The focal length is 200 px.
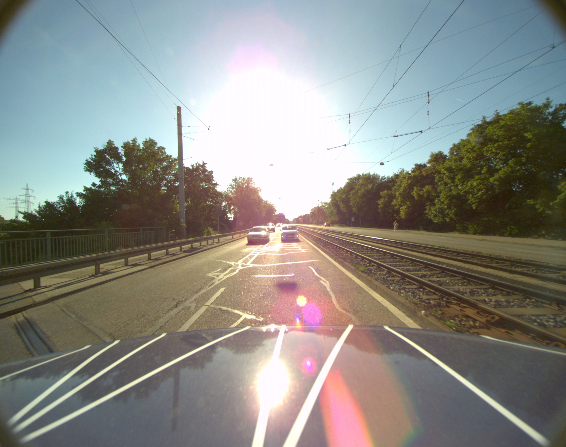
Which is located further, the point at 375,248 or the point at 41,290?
the point at 375,248

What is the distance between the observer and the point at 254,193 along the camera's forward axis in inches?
2457

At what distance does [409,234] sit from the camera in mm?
28746

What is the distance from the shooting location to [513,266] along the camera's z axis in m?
7.29

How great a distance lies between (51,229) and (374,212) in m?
52.7

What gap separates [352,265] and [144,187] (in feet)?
69.9

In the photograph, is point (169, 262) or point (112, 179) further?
point (112, 179)

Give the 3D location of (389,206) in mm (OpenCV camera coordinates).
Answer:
(21928, -4010, 41468)

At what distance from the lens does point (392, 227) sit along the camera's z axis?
43186 mm

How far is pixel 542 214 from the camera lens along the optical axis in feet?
50.4

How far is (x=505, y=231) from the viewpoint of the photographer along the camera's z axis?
18622mm

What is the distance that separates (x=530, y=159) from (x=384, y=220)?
27.9 meters

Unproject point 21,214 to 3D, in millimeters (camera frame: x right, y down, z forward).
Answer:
(-16786, -711, 12710)

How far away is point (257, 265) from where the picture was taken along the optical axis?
813 cm

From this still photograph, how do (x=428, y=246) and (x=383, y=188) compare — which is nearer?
(x=428, y=246)

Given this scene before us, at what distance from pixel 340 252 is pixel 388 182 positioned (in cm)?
5251

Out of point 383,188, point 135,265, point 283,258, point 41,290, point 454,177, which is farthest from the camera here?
point 383,188

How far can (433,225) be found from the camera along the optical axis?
2961cm

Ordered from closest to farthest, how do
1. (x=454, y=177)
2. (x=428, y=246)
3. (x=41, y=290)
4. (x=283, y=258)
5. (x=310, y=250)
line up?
1. (x=41, y=290)
2. (x=283, y=258)
3. (x=310, y=250)
4. (x=428, y=246)
5. (x=454, y=177)

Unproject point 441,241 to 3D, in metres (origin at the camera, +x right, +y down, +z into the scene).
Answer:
(14.95, 1.50, 18.87)

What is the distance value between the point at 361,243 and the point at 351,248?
311cm

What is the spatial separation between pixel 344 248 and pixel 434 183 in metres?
28.8

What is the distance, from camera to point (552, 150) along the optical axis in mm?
15645
